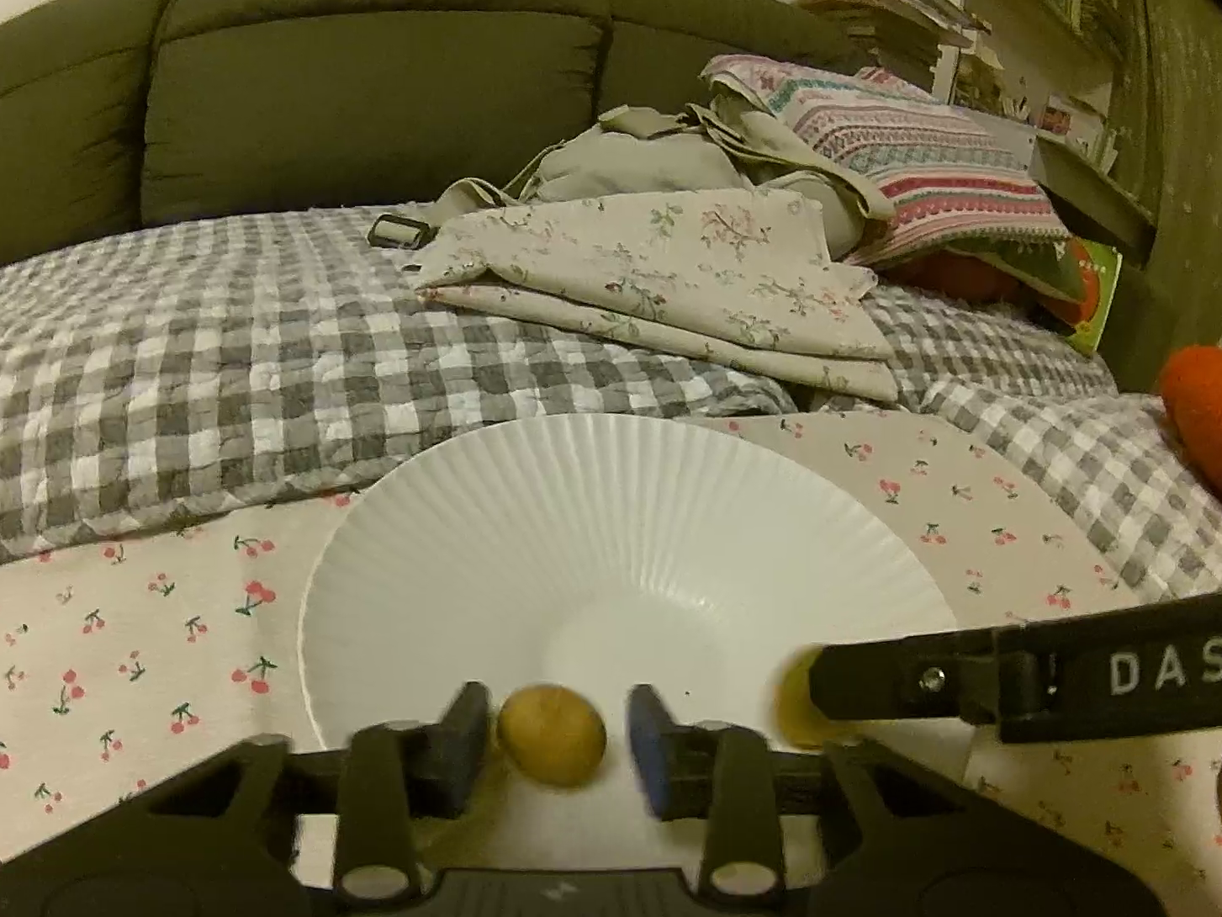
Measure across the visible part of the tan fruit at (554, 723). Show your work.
Physical size ≈ 2.4 cm
Endpoints: (536, 780), (566, 688)
Size in pixels = sqrt((566 - 536)^2 + (780 - 688)^2) = 97 px
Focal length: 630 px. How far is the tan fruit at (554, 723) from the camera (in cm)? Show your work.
Distance from the camera = focal length * physical size / size in pixels = 630 * 2.4 / 97 = 15.6 cm
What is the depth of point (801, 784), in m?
0.092
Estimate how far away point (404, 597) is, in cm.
19.6
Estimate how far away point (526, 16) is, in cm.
56.7
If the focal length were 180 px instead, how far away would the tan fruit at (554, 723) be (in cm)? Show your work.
Distance from the camera = focal length * physical size / size in pixels = 180 * 2.4 / 97 = 4.5 cm
